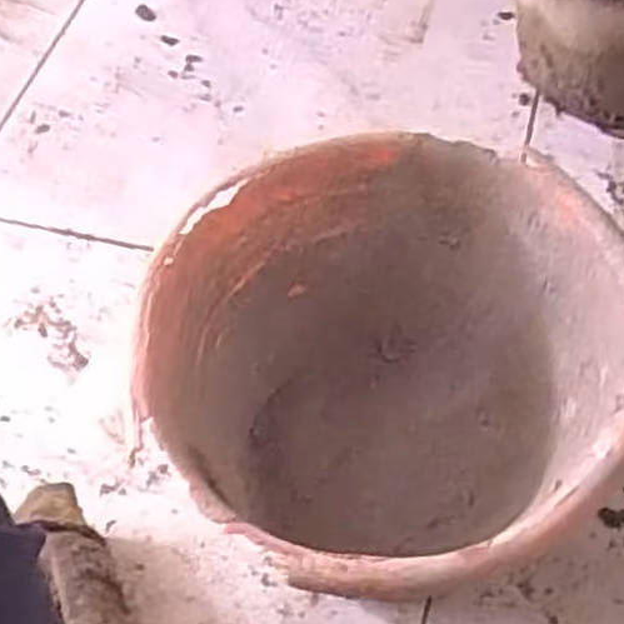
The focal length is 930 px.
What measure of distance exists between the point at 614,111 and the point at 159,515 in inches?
17.11

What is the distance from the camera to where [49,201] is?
698 mm

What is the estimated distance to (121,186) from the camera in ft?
2.287

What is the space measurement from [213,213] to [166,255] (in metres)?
0.038

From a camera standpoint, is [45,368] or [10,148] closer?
[45,368]

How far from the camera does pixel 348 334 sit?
0.551 m

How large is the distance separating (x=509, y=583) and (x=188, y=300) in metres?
0.234

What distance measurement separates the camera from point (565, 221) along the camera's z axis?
475mm

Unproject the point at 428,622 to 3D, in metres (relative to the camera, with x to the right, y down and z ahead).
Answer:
(0.064, 0.169, 0.497)

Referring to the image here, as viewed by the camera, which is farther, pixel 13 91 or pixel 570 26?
pixel 13 91

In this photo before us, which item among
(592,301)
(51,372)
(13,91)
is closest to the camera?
(592,301)

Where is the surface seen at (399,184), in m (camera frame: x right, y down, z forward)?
(0.048, -0.069, 0.508)

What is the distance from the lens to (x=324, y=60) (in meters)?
0.769

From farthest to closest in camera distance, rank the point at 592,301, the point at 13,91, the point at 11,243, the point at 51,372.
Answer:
the point at 13,91 → the point at 11,243 → the point at 51,372 → the point at 592,301

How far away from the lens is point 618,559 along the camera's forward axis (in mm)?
514

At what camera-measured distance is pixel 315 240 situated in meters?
0.525

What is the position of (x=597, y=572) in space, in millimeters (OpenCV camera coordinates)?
(161, 147, 511)

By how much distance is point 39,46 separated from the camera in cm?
80.5

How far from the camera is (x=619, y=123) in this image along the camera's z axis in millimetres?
698

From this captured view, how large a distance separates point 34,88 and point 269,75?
189 millimetres

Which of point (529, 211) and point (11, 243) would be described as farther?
point (11, 243)

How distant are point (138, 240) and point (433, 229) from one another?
0.242 metres

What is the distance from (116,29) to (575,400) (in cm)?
53.6
